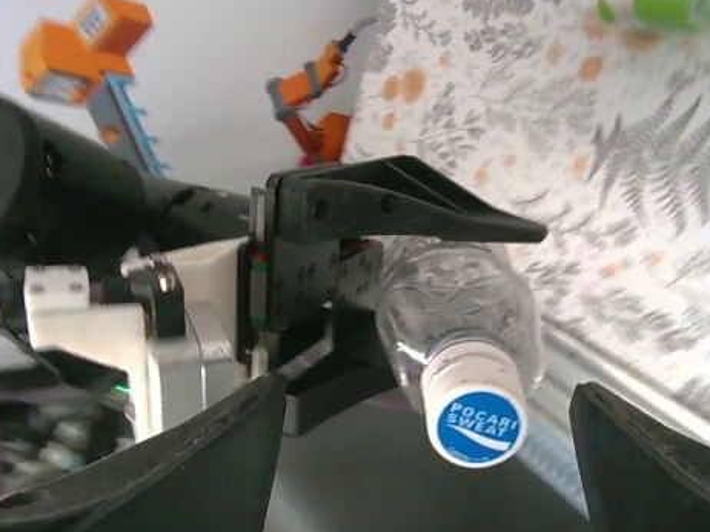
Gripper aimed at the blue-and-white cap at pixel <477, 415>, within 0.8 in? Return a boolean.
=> False
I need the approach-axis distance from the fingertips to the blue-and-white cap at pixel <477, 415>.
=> The forward offset of the blue-and-white cap at pixel <477, 415> from the gripper's fingertips along the tool axis is 0.4 in.
